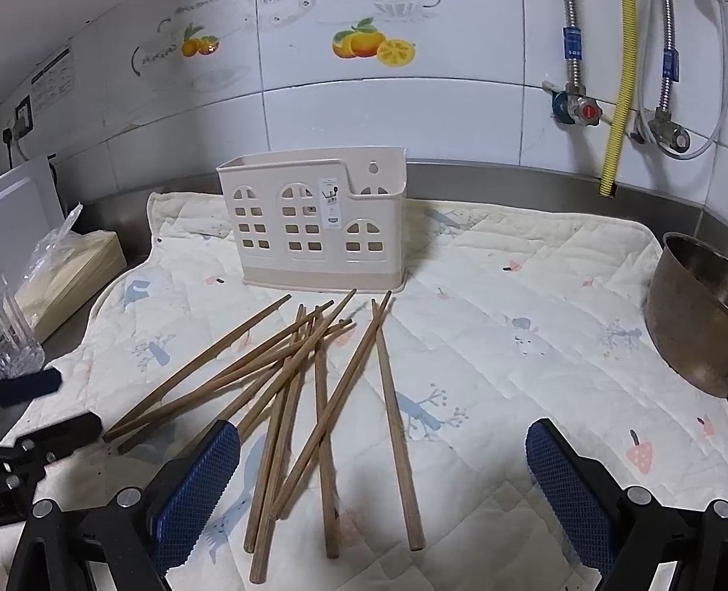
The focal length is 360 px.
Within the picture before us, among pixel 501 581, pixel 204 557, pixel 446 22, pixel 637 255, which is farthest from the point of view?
pixel 637 255

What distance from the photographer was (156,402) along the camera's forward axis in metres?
0.260

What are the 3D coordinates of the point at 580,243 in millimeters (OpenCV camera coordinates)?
(273, -71, 389)

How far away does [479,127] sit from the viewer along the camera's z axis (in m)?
0.387

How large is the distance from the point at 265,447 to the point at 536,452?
0.587 ft

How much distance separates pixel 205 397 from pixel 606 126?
0.540 meters

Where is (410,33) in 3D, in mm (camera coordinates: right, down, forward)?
(51, -316, 336)

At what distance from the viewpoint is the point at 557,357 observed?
27.2 cm

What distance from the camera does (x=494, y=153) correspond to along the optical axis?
0.402 m

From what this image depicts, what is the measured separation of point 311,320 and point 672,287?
13.64 inches

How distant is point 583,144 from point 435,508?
44.4 cm

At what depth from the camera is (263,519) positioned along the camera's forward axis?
0.171 meters

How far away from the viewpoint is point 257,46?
368 millimetres

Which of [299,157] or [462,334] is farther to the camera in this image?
[299,157]

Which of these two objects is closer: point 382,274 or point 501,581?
point 501,581

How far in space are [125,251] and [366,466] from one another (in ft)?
1.961

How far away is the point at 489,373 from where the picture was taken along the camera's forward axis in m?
0.265

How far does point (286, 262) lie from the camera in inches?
14.76

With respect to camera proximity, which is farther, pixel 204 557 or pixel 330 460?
pixel 330 460

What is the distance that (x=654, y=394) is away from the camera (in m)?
0.219

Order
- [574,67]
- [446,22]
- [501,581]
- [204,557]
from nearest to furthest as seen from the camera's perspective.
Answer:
[501,581] → [204,557] → [574,67] → [446,22]

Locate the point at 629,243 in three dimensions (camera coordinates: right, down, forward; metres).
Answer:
(0.350, -0.078, 0.371)

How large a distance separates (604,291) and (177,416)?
18.14 inches
